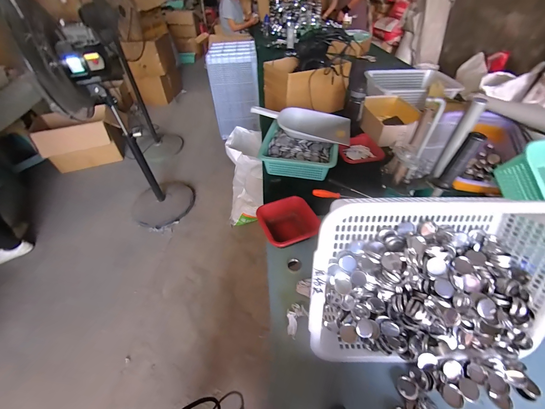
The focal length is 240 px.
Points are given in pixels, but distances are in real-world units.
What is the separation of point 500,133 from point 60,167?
269.7 centimetres

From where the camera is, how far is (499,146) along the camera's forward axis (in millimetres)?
878

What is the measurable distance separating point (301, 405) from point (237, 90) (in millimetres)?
2126

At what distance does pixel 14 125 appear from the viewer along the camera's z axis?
1759 millimetres

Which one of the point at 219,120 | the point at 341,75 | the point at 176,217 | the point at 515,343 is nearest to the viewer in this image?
the point at 515,343

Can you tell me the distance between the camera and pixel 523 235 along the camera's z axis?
447 mm

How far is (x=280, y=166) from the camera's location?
2.827 ft

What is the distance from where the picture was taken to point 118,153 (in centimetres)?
213.1

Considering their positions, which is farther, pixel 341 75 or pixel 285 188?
pixel 341 75

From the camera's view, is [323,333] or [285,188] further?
[285,188]

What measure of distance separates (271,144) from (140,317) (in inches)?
42.22

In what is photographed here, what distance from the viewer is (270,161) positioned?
0.858 meters

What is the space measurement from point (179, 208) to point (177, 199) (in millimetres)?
77

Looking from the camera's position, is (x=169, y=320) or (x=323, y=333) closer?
(x=323, y=333)

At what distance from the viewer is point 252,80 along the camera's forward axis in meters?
2.014

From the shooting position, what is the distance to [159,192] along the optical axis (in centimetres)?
162.6

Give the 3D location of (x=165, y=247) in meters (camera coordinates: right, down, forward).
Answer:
(-0.658, 0.268, 1.473)

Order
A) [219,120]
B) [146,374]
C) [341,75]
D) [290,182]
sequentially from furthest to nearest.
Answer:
[219,120], [341,75], [146,374], [290,182]

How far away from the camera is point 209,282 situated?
1305 mm

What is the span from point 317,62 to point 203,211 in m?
1.142

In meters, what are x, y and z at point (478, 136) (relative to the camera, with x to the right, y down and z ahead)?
(0.327, -0.109, 0.379)

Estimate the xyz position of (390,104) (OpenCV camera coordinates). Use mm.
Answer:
(570, -483, 1158)

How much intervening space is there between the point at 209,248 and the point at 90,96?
100.0cm
